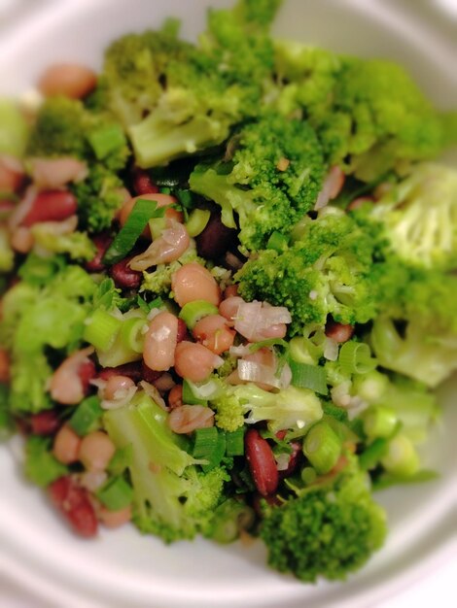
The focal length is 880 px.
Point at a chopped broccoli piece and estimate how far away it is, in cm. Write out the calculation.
Location: (164, 472)
Endpoints: (125, 406), (197, 532)
Span in pixels = sqrt((197 - 125)^2 + (532 - 406)^2) = 145 px
Real span ≈ 3.5 cm
Depth = focal length * real span / span in pixels = 880 * 3.5 / 145 = 21.2 cm
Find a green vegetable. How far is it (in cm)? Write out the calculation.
Location: (325, 527)
Endpoints: (268, 558), (373, 501)
Span in pixels = sqrt((373 - 268)^2 + (558 - 501)^2) = 119 px
Real span ≈ 2.8 cm
Depth = focal length * real span / span in pixels = 880 * 2.8 / 119 = 20.7 cm
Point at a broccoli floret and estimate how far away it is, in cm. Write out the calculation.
Location: (360, 110)
Endpoints: (276, 59), (436, 154)
Span in pixels = sqrt((436 - 276)^2 + (154 - 59)^2) = 186 px
Real span ≈ 4.5 cm
Depth = focal length * real span / span in pixels = 880 * 4.5 / 186 = 21.3 cm
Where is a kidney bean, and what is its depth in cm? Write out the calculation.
Location: (261, 462)
Endpoints: (251, 428), (270, 493)
Span in pixels = sqrt((270 - 251)^2 + (493 - 428)^2) = 68 px
Real span ≈ 1.6 cm
Depth = focal length * real span / span in pixels = 880 * 1.6 / 68 = 20.7 cm
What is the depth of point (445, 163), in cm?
21.2
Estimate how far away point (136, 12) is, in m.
0.201
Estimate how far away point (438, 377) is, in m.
0.214
